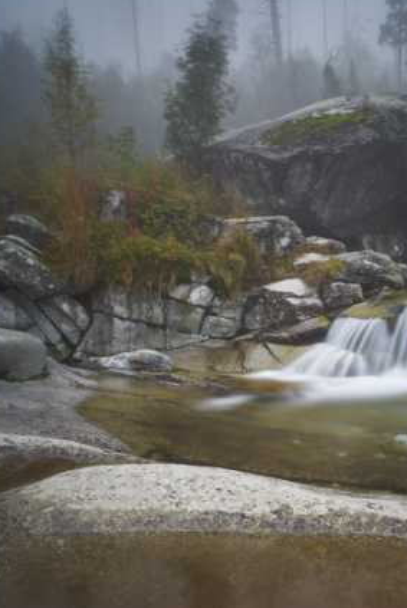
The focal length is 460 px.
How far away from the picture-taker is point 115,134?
46.2m

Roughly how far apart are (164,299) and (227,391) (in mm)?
5452

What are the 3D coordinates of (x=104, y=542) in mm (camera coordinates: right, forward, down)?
(-551, 2550, 1348)

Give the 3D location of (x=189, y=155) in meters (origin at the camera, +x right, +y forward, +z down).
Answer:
(-0.40, 21.11, -6.05)

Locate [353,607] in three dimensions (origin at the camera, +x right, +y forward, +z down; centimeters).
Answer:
(67, 185, 137)

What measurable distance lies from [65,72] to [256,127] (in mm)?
8104

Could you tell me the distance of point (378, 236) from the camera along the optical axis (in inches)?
706

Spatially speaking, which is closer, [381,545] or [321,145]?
[381,545]

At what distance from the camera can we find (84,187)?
15.1 meters

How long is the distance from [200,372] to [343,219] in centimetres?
1028

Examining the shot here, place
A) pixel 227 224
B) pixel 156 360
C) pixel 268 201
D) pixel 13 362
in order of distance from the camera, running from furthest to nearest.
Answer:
pixel 268 201
pixel 227 224
pixel 156 360
pixel 13 362

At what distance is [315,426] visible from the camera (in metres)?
6.22

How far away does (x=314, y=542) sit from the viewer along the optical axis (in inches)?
95.9

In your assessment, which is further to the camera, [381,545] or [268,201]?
[268,201]

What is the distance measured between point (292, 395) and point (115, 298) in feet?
21.5

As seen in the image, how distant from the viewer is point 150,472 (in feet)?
10.9

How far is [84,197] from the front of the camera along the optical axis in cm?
1490

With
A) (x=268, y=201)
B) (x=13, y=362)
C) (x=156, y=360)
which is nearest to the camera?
(x=13, y=362)

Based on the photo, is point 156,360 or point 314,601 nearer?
point 314,601

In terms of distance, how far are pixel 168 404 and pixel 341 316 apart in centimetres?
657

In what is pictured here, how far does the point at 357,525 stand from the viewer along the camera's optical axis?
101 inches

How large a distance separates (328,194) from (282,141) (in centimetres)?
295

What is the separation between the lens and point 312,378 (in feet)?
33.6
